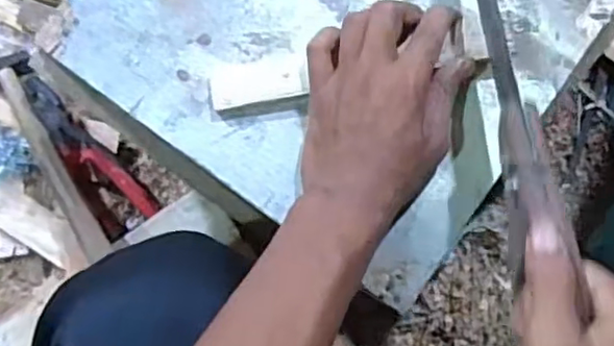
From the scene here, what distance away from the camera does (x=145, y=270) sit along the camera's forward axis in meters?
0.408

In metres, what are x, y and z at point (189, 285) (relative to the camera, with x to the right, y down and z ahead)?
(-0.072, 0.070, 0.412)

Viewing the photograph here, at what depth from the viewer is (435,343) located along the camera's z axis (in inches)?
22.71

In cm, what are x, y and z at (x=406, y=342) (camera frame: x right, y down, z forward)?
(9.0, 15.1, 58.4)

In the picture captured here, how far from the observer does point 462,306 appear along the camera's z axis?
0.572 meters

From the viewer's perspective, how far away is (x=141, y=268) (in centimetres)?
40.8

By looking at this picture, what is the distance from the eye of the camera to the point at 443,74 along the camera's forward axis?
40.3cm

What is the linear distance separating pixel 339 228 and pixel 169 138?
0.149m

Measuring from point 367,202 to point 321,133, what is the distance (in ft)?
0.192

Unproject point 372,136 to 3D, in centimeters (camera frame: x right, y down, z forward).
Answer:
(3.9, -2.1, 37.7)

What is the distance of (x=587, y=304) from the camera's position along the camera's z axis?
1.048 ft

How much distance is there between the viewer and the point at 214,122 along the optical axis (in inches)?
17.31

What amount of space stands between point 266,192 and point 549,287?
195 mm

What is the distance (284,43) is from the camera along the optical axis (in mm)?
441

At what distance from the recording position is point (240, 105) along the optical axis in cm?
42.7
